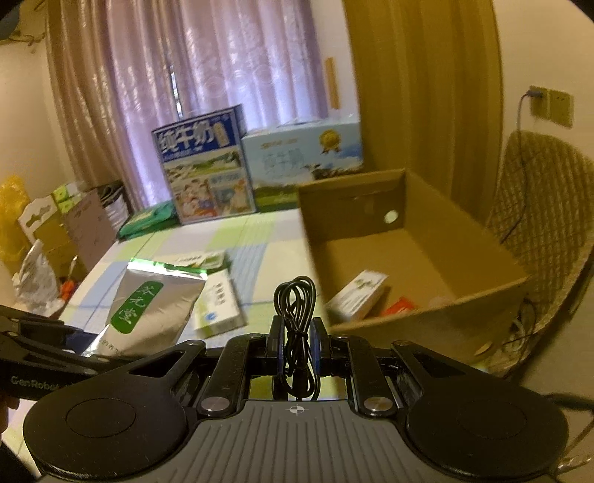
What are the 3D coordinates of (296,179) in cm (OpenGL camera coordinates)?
(0.0, 18.5, -65.0)

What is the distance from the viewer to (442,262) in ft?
1.330

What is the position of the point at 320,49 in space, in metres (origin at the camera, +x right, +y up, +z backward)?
(0.122, 1.031, -1.105)

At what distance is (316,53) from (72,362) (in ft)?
5.172

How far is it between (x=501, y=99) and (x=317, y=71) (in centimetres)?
96.7

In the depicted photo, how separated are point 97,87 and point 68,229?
995mm

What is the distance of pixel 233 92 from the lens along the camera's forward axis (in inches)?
53.09

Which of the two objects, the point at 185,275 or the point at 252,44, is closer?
the point at 185,275

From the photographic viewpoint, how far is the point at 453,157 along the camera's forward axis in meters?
0.733

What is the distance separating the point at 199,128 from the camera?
0.579m

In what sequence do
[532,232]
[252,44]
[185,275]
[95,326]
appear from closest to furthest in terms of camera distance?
[185,275]
[95,326]
[532,232]
[252,44]

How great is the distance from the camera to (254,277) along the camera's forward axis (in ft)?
1.632

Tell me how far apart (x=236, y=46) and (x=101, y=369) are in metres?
1.628

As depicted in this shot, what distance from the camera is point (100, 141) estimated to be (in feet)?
4.674

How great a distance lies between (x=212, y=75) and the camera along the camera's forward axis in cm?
127.7

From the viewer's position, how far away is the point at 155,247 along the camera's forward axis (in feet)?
2.161

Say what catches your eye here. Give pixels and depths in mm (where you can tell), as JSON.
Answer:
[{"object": "open cardboard box", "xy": [426, 316], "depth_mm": 208}, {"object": "white-green carton", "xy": [358, 293], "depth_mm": 355}, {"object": "coiled black cable", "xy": [294, 297]}]

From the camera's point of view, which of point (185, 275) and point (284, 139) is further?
point (284, 139)
